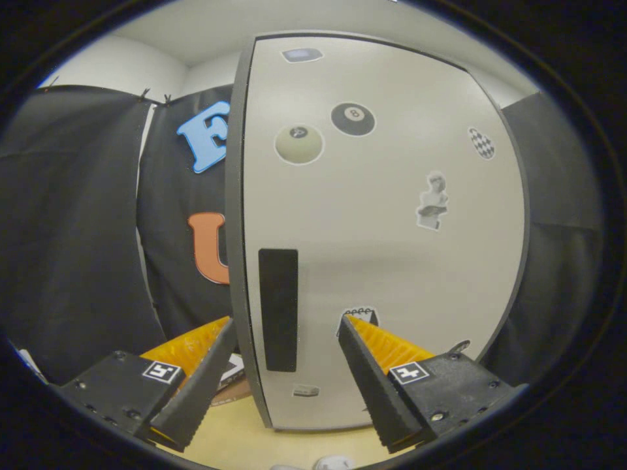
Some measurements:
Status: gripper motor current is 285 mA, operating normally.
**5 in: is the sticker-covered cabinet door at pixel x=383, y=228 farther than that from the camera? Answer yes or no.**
yes

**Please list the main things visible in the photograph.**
Door panel, stickers, large letters, dark curtains, gripper fingers

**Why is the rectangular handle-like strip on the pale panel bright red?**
The rectangular strip on the pale panel is black, not bright red.

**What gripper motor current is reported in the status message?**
285 mA

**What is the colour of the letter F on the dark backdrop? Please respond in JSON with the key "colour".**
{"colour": "blue"}

